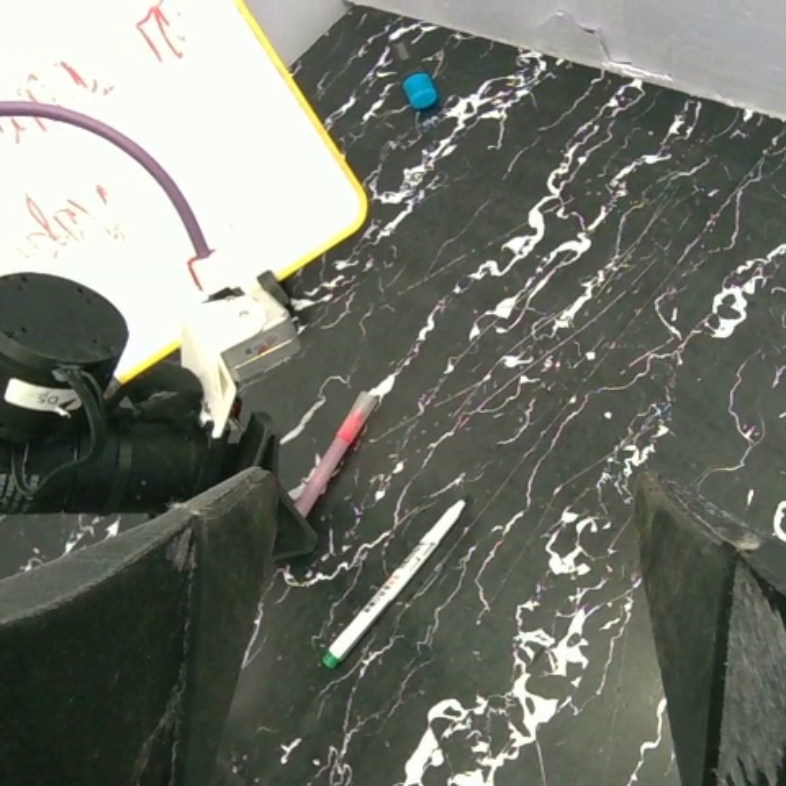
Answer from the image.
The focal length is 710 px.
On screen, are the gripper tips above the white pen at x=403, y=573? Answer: Yes
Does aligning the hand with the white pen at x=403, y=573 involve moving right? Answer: No
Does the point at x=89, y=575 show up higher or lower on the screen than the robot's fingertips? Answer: Lower
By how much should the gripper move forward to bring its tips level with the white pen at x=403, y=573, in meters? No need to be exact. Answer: 0.12 m
